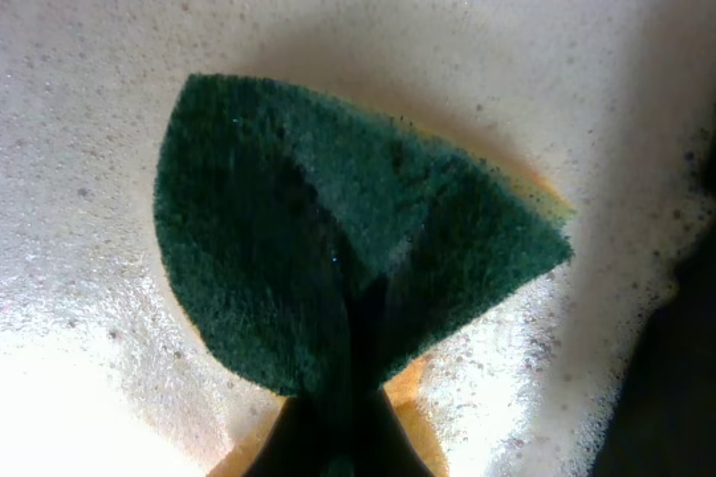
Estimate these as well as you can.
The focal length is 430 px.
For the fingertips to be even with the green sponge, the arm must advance 0.9 centimetres.
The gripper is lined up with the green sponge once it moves 0.3 centimetres to the right and 3.6 centimetres up.
